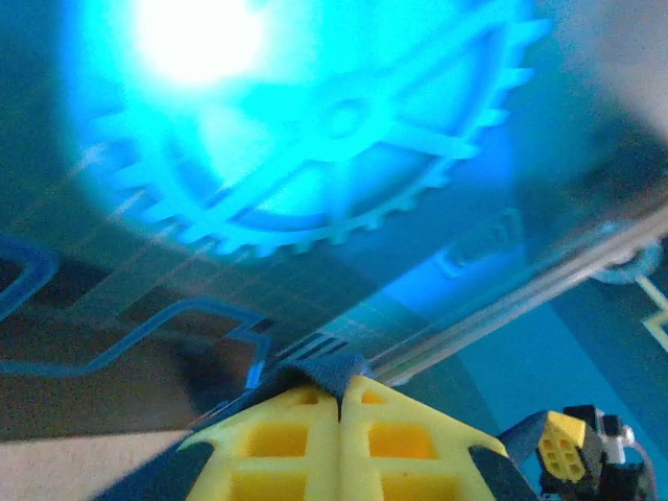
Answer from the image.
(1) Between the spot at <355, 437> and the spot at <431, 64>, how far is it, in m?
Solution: 0.253 meters.
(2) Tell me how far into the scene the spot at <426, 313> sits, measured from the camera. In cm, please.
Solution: 66.4 centimeters.
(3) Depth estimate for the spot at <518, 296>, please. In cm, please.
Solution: 73.7 centimeters.
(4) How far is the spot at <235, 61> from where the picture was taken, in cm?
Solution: 20.7 centimeters.
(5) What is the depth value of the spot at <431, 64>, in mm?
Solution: 260 millimeters.
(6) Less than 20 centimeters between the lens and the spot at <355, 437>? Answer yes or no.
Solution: Yes.
